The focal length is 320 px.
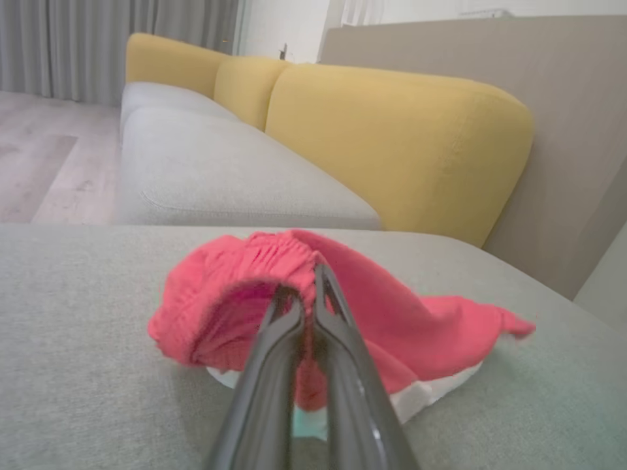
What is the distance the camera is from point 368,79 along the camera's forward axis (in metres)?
0.974

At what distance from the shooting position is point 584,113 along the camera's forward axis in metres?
0.732

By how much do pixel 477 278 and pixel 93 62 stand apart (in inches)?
145.26

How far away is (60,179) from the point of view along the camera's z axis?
128.9 cm

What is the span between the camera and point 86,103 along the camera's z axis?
9.462 feet

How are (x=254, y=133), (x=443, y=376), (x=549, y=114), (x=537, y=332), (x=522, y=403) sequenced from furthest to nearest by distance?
(x=254, y=133), (x=549, y=114), (x=537, y=332), (x=522, y=403), (x=443, y=376)

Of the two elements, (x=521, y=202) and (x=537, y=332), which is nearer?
(x=537, y=332)

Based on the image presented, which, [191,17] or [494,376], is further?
[191,17]

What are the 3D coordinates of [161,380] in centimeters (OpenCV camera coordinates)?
(-9.1, 8.8, 18.4)

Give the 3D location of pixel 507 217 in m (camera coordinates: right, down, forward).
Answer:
(0.530, -0.048, 0.875)

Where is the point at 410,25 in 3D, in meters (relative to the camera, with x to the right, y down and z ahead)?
(0.363, -0.785, 1.214)

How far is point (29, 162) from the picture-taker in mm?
1380

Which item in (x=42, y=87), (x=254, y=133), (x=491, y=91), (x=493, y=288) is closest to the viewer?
(x=493, y=288)

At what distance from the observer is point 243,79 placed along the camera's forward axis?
1.905 metres

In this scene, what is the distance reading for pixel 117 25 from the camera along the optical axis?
2.844 meters

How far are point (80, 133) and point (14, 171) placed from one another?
814 mm

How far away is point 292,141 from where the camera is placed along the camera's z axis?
1329mm

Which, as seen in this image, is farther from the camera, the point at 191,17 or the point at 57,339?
the point at 191,17

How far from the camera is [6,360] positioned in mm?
170

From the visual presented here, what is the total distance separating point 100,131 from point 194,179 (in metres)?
2.019

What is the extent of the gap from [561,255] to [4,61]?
400.9 cm

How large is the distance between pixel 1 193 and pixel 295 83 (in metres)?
1.177

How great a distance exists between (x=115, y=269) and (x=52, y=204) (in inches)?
44.65
